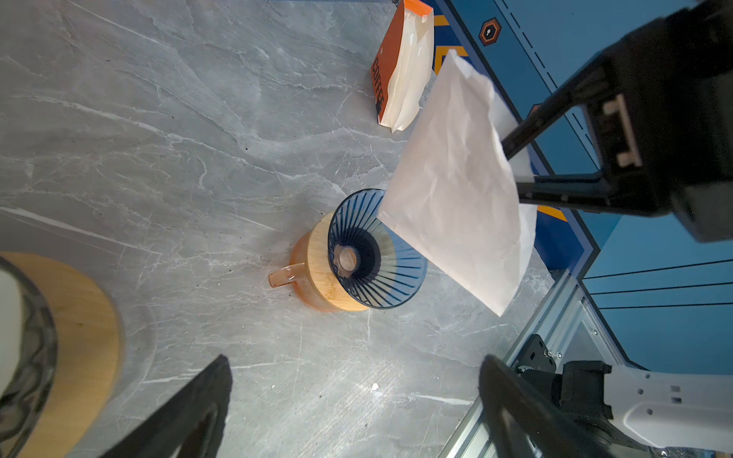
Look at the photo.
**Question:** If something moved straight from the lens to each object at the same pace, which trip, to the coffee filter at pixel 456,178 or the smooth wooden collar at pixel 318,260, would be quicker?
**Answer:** The coffee filter.

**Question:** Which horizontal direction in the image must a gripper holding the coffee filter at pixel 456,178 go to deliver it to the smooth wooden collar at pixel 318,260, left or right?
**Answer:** Left.

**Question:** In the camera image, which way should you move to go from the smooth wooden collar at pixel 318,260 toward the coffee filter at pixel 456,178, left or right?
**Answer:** Right.

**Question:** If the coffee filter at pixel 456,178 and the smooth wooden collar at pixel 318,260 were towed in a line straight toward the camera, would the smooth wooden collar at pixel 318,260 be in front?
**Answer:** No.

